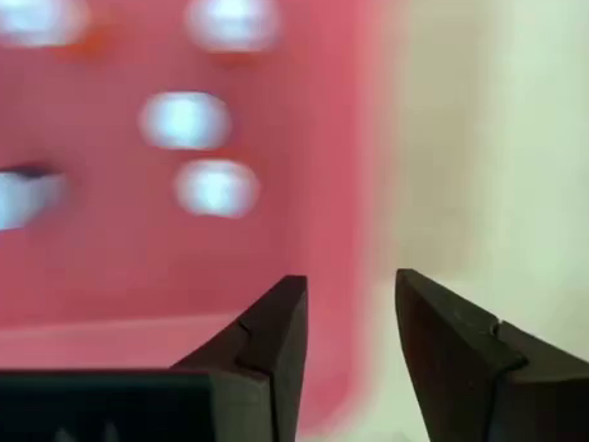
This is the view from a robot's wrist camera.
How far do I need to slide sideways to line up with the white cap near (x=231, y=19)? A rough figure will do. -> Left 34 millimetres
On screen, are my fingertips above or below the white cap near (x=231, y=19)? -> Below
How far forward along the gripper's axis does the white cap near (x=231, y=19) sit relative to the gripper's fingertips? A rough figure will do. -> 40 millimetres
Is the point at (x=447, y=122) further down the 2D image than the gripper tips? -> No
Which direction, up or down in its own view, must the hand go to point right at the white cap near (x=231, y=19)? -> Up
